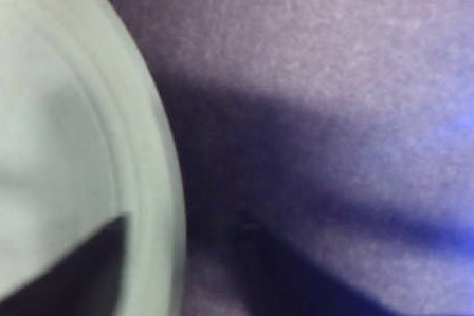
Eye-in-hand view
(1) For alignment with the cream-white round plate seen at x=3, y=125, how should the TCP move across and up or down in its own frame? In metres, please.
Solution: Left 0.055 metres and up 0.022 metres.
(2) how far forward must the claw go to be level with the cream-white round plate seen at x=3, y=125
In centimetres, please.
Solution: 2.4 centimetres.
